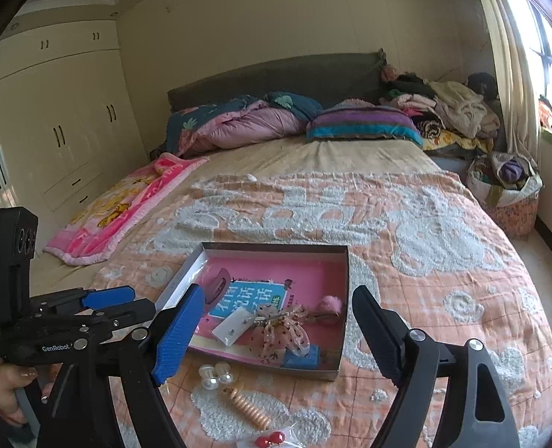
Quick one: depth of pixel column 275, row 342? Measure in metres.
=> 0.254 metres
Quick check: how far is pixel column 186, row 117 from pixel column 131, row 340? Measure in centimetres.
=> 150.5 centimetres
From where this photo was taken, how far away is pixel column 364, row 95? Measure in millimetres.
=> 1596 millimetres
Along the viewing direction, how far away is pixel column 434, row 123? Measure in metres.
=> 1.134 metres
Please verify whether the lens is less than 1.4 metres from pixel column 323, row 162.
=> yes
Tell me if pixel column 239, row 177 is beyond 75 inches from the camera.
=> no
